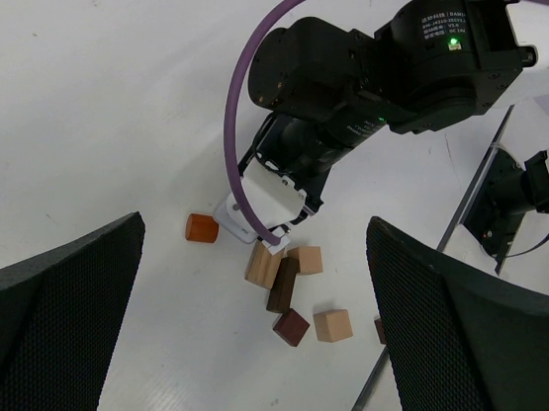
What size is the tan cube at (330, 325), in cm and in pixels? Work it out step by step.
True size ≈ 4.0 cm
Edges: (315, 329), (349, 322)
Apparent size = √((349 − 315)² + (329 − 322)²) = 35 px
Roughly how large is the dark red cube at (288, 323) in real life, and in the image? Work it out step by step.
True size ≈ 3.3 cm
Edges: (281, 316), (302, 337)
Apparent size = √((302 − 281)² + (337 − 316)²) = 30 px
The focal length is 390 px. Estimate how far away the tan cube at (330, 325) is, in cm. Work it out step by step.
Distance = focal length × true size / apparent size = 390 × 4.0 / 35 = 44.6 cm
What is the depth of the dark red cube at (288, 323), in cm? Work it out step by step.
Distance = focal length × true size / apparent size = 390 × 3.3 / 30 = 42.9 cm
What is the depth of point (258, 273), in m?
0.431
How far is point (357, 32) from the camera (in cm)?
27.2
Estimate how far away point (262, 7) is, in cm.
57.3
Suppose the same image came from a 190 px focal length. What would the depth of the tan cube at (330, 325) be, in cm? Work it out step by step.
Distance = focal length × true size / apparent size = 190 × 4.0 / 35 = 21.7 cm
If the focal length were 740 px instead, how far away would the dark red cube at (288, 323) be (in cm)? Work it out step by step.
Distance = focal length × true size / apparent size = 740 × 3.3 / 30 = 81.4 cm
